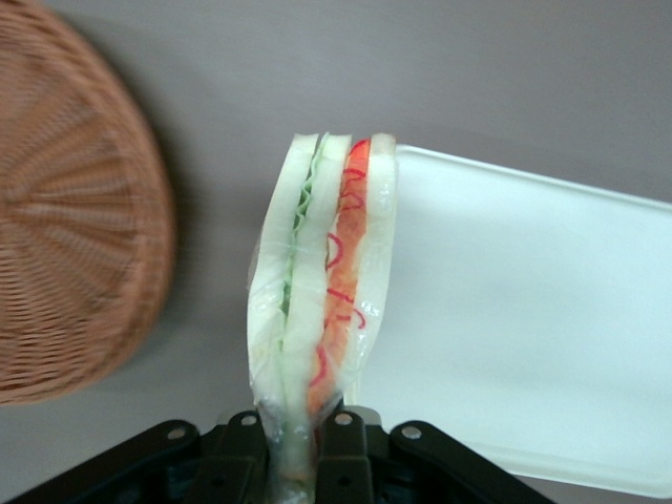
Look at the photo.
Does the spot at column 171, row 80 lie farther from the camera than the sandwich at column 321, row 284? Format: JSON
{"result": true}
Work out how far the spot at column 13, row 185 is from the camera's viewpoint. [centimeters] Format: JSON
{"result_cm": 29.1}
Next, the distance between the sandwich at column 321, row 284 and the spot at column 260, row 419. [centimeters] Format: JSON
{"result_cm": 4.5}
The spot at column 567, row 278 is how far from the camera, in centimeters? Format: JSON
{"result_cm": 33.2}
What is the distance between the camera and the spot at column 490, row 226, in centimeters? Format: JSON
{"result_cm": 31.8}
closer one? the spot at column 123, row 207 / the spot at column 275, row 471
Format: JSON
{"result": "spot at column 275, row 471"}
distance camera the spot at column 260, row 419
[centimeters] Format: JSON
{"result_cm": 11.8}
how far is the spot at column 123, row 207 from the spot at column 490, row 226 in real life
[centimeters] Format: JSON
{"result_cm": 27.7}
